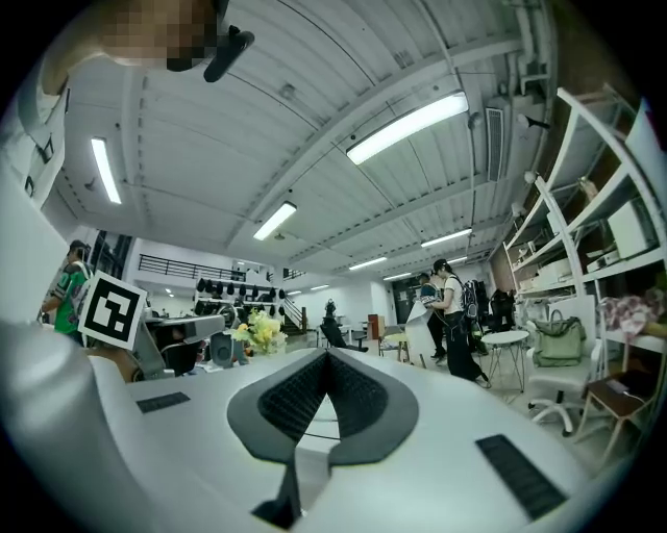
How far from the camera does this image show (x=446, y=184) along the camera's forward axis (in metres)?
2.02

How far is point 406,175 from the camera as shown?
75.79 inches

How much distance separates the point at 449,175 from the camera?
1825mm

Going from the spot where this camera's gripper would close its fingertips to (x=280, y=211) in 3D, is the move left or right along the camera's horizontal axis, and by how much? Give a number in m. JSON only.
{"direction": "left", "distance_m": 0.671}

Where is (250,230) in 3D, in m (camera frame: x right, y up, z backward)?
(-1.628, 0.841, -3.005)

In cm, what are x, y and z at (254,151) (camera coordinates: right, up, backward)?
(-85.4, 137.6, -144.8)

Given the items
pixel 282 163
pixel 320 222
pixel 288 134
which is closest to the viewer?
pixel 288 134

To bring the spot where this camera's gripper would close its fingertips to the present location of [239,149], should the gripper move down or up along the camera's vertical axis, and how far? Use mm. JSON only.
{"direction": "up", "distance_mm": 1440}

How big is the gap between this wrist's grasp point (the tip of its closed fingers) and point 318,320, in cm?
532.2

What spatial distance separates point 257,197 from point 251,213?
28.4 centimetres

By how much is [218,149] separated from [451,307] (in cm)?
325.7

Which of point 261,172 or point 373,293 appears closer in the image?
point 261,172

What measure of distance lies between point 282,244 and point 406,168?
9.999 feet

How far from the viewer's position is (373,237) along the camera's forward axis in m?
3.75

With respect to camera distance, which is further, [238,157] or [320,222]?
[320,222]

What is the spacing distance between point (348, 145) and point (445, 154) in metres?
1.31

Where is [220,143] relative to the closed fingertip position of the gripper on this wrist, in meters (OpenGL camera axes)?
(-1.194, 1.469, -1.130)

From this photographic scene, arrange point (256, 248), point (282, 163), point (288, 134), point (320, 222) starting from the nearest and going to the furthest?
point (288, 134) → point (282, 163) → point (320, 222) → point (256, 248)

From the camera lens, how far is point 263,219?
271.6 cm

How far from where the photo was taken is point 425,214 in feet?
9.43

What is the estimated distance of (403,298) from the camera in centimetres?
489.1

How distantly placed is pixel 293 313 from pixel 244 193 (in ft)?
13.81

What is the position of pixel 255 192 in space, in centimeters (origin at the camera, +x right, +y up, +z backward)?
(-109.2, 117.9, -207.2)

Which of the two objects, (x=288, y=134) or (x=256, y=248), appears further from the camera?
(x=256, y=248)

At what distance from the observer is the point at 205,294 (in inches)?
101.54

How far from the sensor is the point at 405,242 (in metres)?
4.06

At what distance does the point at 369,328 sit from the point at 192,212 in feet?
17.87
